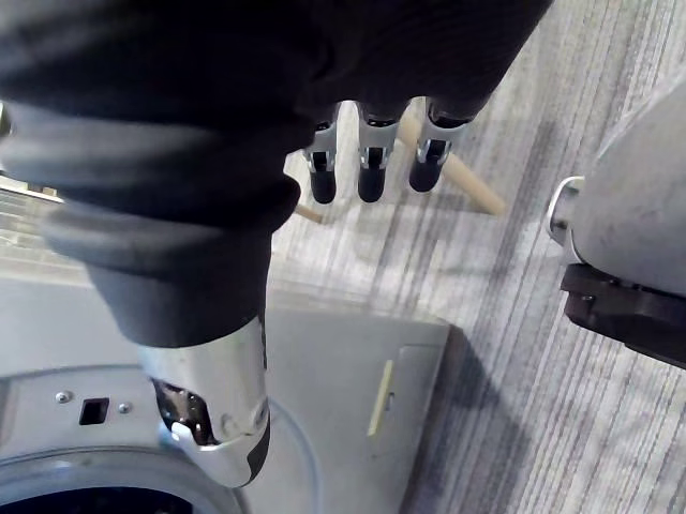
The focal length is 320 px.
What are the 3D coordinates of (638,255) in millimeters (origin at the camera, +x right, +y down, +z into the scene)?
(102, -4, 108)

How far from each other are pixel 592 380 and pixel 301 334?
0.33 metres

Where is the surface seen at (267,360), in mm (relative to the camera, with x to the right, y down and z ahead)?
(-57, 78, 276)

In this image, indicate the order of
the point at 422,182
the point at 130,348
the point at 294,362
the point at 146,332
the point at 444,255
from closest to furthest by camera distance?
the point at 146,332 → the point at 422,182 → the point at 130,348 → the point at 294,362 → the point at 444,255

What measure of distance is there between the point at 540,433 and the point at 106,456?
43.3 cm

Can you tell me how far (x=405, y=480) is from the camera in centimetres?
45.6

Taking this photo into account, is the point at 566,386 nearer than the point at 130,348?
No

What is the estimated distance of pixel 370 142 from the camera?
130 mm

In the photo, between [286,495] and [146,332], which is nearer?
[146,332]

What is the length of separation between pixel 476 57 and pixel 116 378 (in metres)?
0.25

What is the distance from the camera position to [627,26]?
0.38 meters

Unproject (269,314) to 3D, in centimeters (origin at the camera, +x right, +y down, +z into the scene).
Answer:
(-5.4, 3.8, 26.9)

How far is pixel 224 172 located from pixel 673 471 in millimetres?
467

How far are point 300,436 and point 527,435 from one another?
27.7 centimetres

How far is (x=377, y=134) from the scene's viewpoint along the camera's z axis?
0.404 ft

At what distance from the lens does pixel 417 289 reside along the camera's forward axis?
0.54 m

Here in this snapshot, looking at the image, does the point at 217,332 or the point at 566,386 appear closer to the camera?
the point at 217,332

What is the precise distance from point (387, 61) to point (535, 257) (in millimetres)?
441

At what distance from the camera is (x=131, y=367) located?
211 mm

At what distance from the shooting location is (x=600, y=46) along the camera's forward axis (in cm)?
40.2

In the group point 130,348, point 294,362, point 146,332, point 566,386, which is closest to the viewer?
point 146,332

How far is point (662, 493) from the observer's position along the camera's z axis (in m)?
0.30

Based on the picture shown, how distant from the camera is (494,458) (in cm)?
41.1
